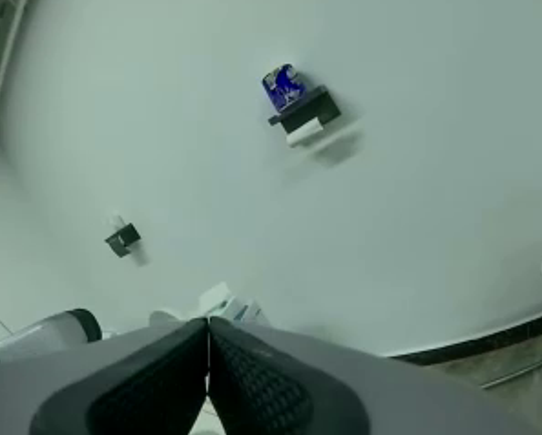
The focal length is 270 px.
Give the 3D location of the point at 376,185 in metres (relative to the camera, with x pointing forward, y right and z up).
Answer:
(0.810, 0.313, 0.089)

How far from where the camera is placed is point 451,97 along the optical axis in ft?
2.077

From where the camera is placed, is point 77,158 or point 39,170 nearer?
point 77,158

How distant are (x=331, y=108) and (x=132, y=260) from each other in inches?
51.91

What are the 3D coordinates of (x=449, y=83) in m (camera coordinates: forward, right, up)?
(0.618, 0.470, 0.321)

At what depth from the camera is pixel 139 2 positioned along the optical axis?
75.7 cm

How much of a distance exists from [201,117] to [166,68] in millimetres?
233

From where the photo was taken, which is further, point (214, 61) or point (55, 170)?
point (55, 170)

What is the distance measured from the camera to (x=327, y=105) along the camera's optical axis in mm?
750

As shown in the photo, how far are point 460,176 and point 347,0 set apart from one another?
55.5 centimetres

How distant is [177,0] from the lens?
0.722 metres

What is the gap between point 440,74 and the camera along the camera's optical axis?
24.23 inches

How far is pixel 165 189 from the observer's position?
1.114m

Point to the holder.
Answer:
[307, 112]

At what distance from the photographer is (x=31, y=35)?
39.14 inches

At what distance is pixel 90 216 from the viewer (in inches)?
56.93

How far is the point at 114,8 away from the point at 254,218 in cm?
102.7

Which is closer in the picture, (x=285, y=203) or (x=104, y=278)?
(x=285, y=203)
